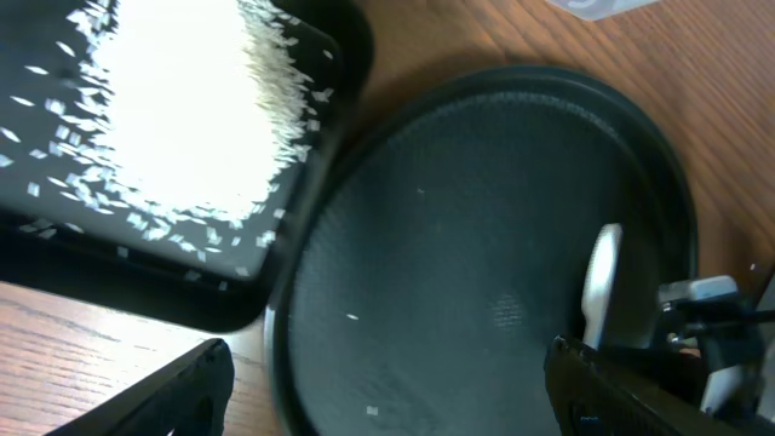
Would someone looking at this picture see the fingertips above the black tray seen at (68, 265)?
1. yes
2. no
2
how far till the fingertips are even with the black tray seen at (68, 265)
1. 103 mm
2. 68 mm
1
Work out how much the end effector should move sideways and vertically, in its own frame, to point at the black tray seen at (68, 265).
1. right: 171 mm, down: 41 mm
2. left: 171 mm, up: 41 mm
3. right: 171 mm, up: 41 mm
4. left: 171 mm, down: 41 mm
4
